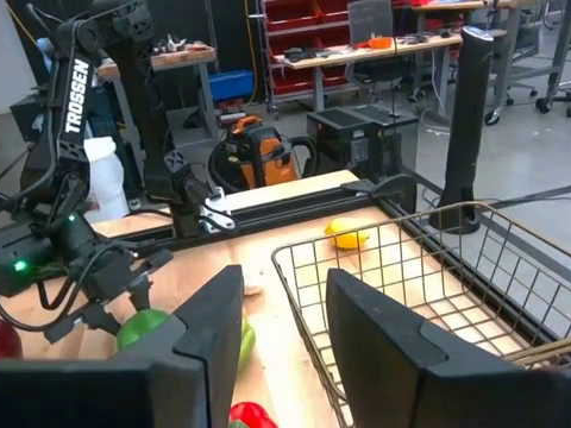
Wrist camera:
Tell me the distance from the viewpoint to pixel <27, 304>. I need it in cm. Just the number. 59.3
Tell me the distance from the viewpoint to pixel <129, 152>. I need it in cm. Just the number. 267.5
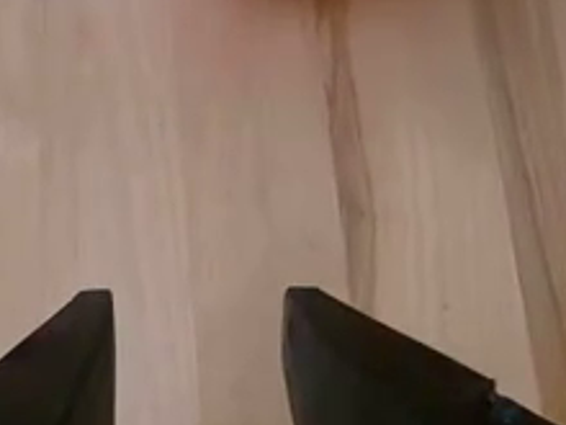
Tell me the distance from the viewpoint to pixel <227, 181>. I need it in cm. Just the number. 26.2
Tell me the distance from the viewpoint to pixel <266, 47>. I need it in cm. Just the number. 27.2
